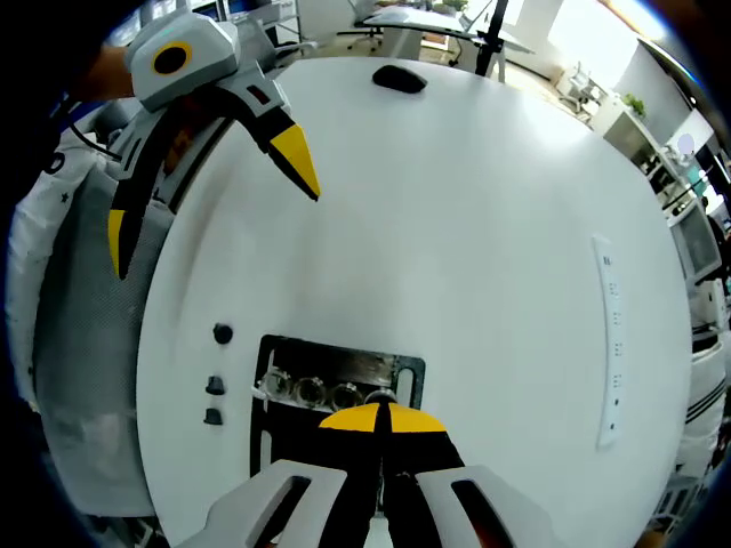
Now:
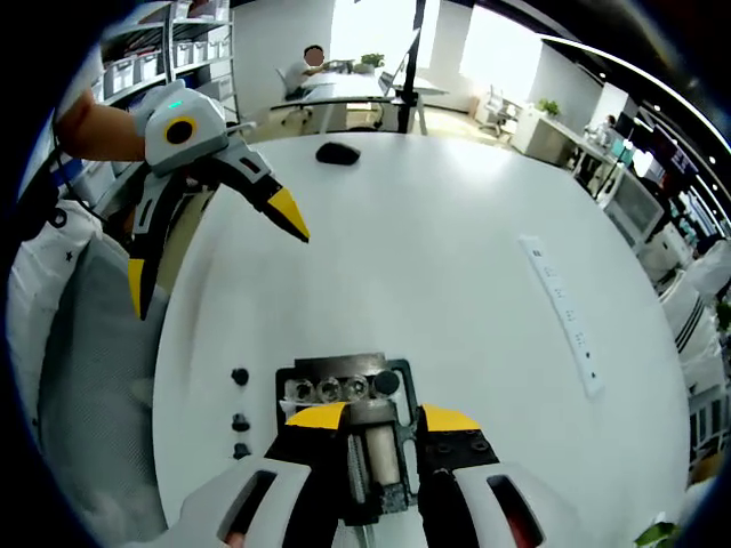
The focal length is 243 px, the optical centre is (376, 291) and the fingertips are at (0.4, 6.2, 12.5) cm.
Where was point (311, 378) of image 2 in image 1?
[292, 371]
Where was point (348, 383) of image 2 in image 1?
[337, 387]
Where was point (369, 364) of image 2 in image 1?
[369, 369]
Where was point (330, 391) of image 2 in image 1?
[310, 393]
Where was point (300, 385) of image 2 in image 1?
[279, 375]
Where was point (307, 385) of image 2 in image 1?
[285, 378]
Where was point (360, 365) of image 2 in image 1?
[356, 368]
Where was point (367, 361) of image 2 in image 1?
[368, 364]
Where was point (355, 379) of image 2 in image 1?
[346, 385]
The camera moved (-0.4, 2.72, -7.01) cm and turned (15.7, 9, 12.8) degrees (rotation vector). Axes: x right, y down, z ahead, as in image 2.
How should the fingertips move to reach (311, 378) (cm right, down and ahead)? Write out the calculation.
Match in image 1: (292, 371)
Lens distortion: small
Without the rotation = (292, 371) rotated by (-15.7, -9, -12.8) degrees = (262, 491)
Shift in y = 491 - 378 = 113 px
Pixels from centre = 491 - 291 = 200 px
Depth = (focal length * move down - pixels from centre * move ahead) / shift = (243 * 2.72 - 200 * (-7.01)) / 113 = (660.96 - (-1402)) / 113 = 2062.96 / 113 = 18.3 cm
Right of the camera ~ -5.3 cm
Down from the camera ~ 7.0 cm
From the fingertips = (right, down, depth) - fingertips = (-5.3, 7.0, 18.3) - (0.4, 6.2, 12.5) = (-5.7, 0.8, 5.8) cm
Is that point where the fingertips would close? no
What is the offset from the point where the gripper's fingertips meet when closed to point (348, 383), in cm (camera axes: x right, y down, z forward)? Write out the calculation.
Match in image 1: (337, 387)
Lens distortion: small
Without the rotation = (337, 387) rotated by (-15.7, -9, -12.8) degrees = (322, 494)
Shift in y = 494 - 383 = 111 px
Pixels from centre = 494 - 291 = 203 px
Depth = (focal length * move down - pixels from centre * move ahead) / shift = (243 * 2.72 - 203 * (-7.01)) / 111 = (660.96 - (-1423.03)) / 111 = 2083.99 / 111 = 18.8 cm
Right of the camera ~ -2.3 cm
Down from the camera ~ 7.4 cm
From the fingertips = (right, down, depth) - fingertips = (-2.3, 7.4, 18.8) - (0.4, 6.2, 12.5) = (-2.7, 1.2, 6.3) cm
Is that point where the fingertips would close? no
